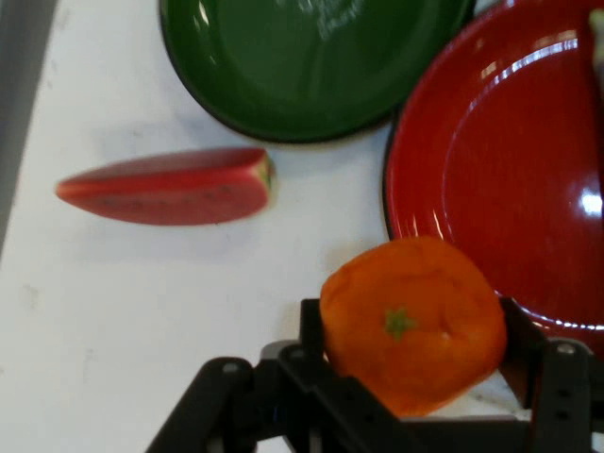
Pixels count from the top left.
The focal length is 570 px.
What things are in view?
Two plates, an orange fruit, a red wedge, a black gripper
What depth does the camera see the green plate seen at column 274, row 76 at? [cm]
41.5 cm.
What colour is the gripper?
The gripper is black.
Estimate how far from the lens the orange seen at column 412, row 326 is. [cm]
15.1 cm.
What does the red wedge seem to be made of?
It looks like smooth, shiny plastic.
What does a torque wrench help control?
How tightly a bolt is turned
